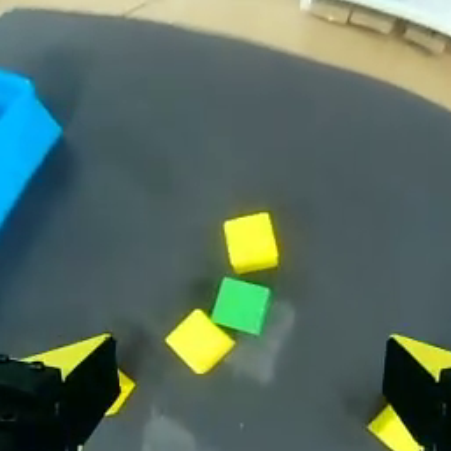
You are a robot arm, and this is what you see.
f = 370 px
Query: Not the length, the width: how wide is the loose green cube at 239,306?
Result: Around 3.2cm.
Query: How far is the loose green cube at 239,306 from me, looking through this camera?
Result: Around 22.1cm.
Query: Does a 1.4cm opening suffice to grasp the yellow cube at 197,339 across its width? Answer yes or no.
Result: No.
